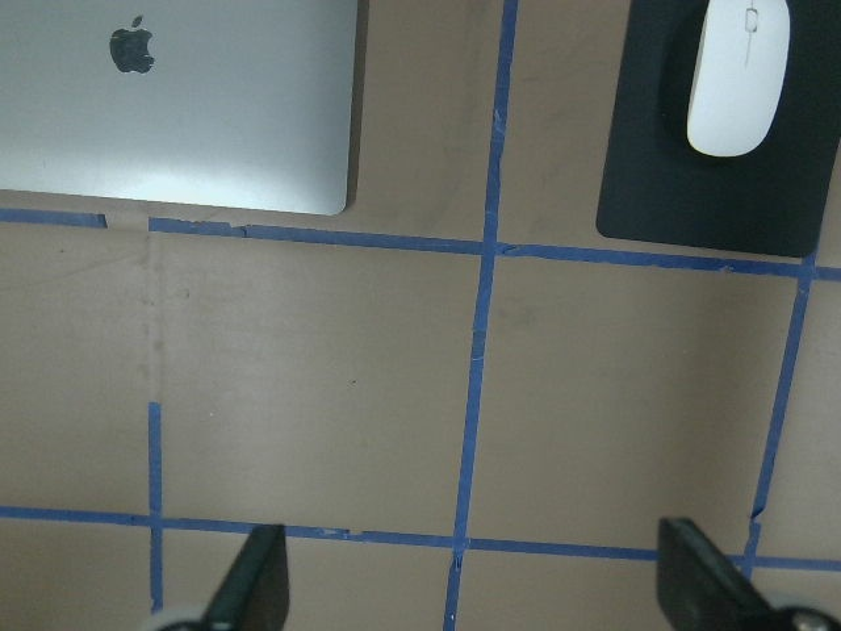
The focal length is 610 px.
alignment move for the mouse @ (743,49)? Measure in millimetres. No need to be exact.
198mm to the right, then 205mm up
After going 360mm forward, am I still short of the mouse @ (743,49)? (yes/no)
no
